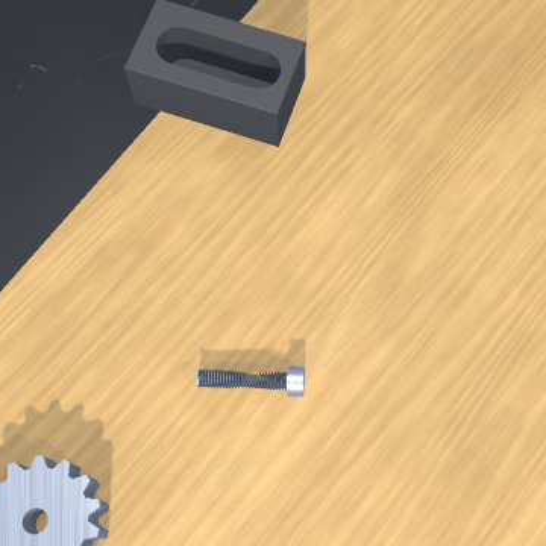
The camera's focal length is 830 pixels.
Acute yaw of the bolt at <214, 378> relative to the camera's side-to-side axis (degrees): 3 deg
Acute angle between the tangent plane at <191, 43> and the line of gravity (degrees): 0 deg
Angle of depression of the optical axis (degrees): 70 deg
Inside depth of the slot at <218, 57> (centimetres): 2.5 centimeters
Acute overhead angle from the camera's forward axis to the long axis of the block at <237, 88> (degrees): 67 deg
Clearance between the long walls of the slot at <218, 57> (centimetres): 2.0 centimeters
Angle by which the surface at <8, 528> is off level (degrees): 0 deg
